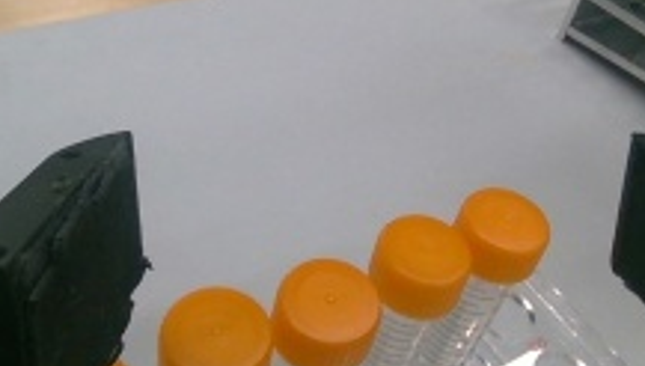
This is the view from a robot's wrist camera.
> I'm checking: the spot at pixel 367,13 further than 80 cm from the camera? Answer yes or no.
No
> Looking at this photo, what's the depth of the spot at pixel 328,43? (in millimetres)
Approx. 413 mm
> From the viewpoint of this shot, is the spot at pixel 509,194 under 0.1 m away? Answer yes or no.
No
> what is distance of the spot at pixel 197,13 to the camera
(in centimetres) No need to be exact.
Approx. 42 cm
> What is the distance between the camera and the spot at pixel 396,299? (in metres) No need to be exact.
Approx. 0.14 m
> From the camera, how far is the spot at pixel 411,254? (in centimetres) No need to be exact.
Approx. 14 cm
